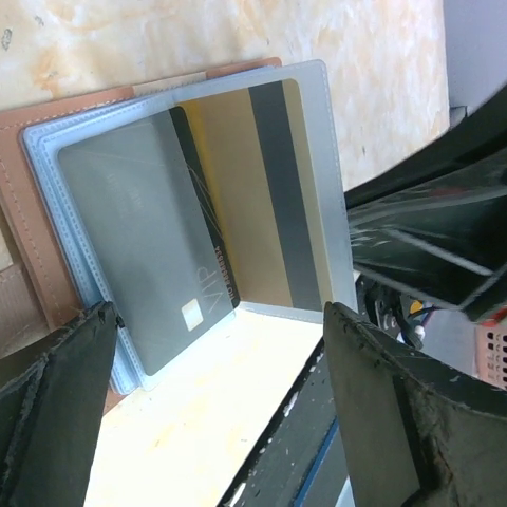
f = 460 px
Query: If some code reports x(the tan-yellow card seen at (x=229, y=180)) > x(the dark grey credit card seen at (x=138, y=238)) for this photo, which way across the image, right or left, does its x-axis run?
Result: right
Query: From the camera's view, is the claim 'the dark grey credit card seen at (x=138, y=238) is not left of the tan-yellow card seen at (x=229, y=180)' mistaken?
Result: yes
